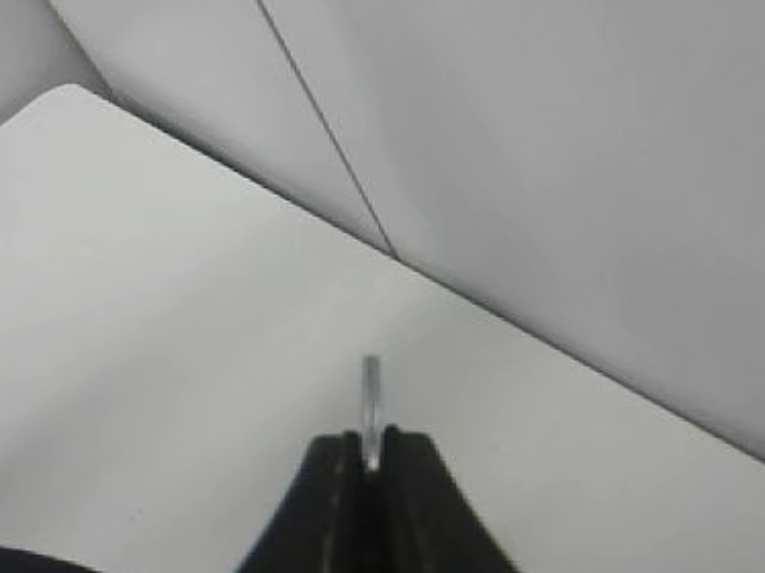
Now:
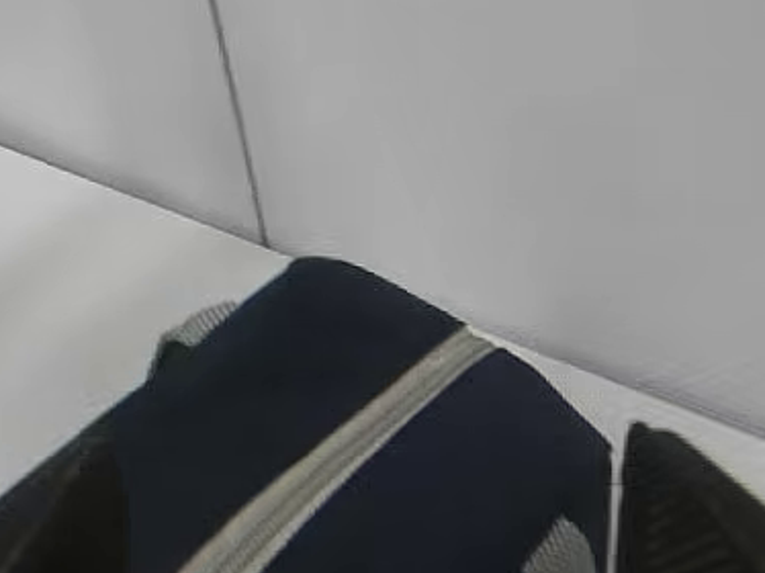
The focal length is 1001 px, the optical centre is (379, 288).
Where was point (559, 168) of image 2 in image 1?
[687, 153]
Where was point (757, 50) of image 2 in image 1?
out of view
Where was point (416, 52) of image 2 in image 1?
out of view
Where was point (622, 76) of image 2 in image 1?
out of view
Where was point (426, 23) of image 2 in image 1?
out of view
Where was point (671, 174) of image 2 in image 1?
out of view
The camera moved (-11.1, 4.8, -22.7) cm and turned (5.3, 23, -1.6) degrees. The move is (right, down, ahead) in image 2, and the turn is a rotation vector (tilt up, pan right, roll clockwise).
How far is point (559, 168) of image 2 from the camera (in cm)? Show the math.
Match in image 1: (687, 153)
Lens distortion: small
Corrected for the turn = (687, 153) rotated by (-5.3, -23, 1.6) degrees = (277, 254)
Shift in x = 277 − 559 = -282 px
Pixels from centre = 277 − 379 = -102 px
Depth = (focal length × move right − pixels from centre × move ahead) / shift = (1001 × (-11.1) − (-102) × (-22.7)) / (-282) = (-11111.1 − 2315.4) / (-282) = -13426.5 / (-282) = 47.6 cm
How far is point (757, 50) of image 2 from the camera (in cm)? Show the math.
Match in image 1: out of view, so can't triangulate
Depth by eye ≈ 37.9 cm
